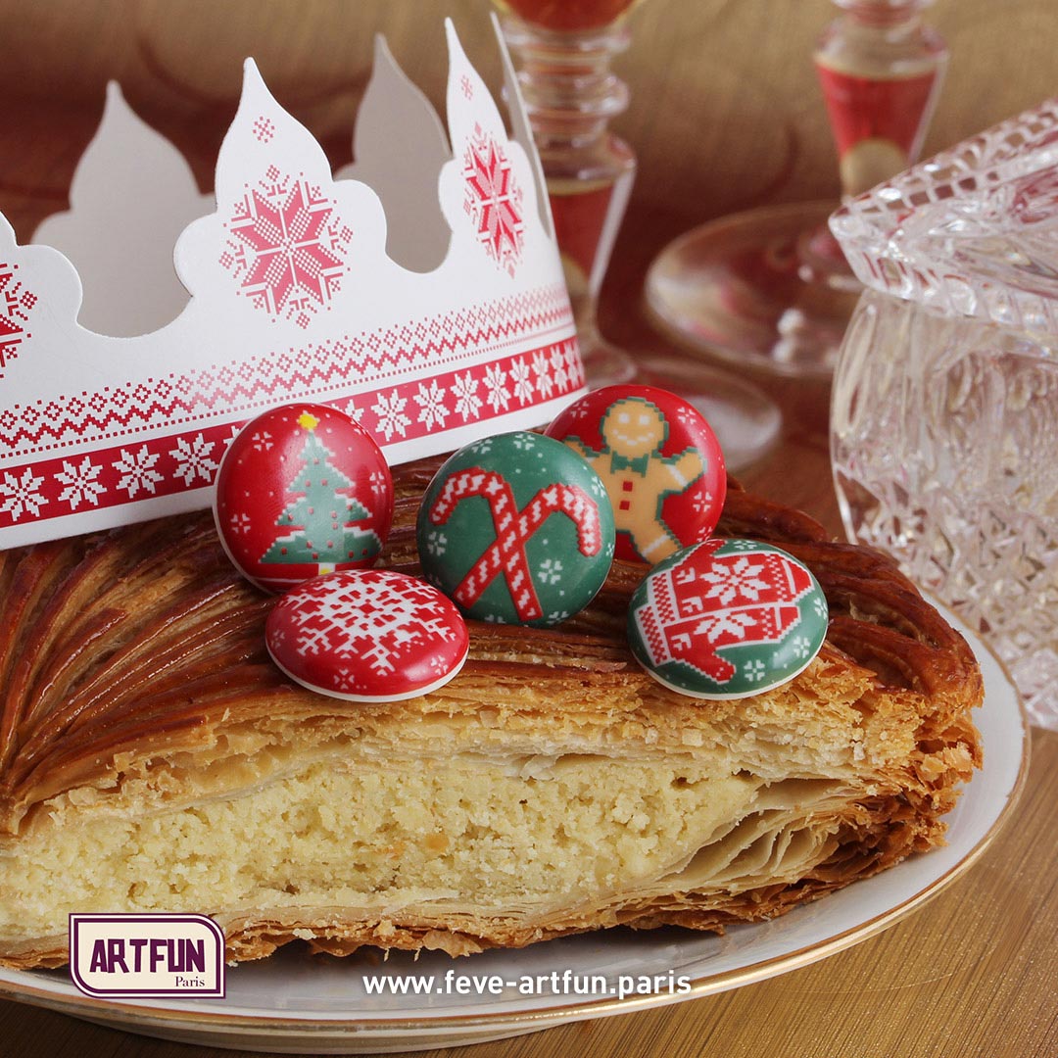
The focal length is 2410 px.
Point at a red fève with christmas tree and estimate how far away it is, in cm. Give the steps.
Location: (303, 495)
Edge pixels: (241, 571), (358, 425)
Apparent size = sqrt((358 - 241)^2 + (571 - 425)^2) = 187 px
Real size ≈ 2.4 cm
Depth = focal length * real size / apparent size = 2410 * 2.4 / 187 = 30.9 cm
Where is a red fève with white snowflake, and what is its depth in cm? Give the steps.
Location: (368, 635)
Edge pixels: (264, 631), (467, 642)
Apparent size = sqrt((467 - 264)^2 + (642 - 631)^2) = 203 px
Real size ≈ 2.5 cm
Depth = focal length * real size / apparent size = 2410 * 2.5 / 203 = 29.7 cm
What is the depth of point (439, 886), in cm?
31.1
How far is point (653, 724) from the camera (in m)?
0.300
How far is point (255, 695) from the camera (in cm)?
29.3
